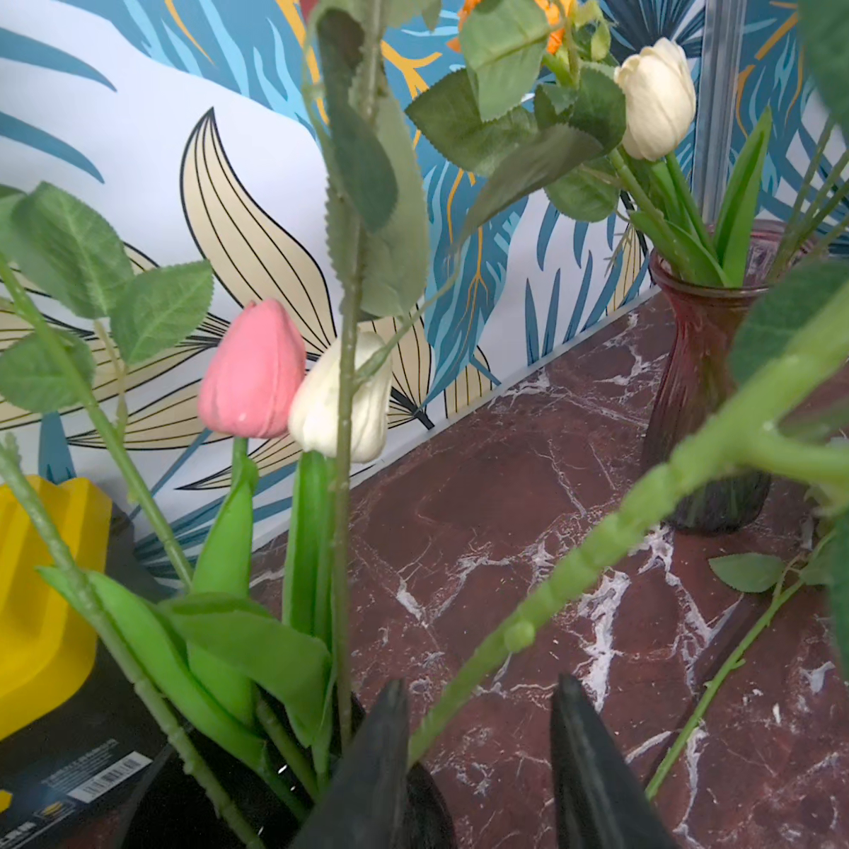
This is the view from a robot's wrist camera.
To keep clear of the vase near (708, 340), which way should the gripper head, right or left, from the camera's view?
Left
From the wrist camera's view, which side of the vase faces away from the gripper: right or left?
Right
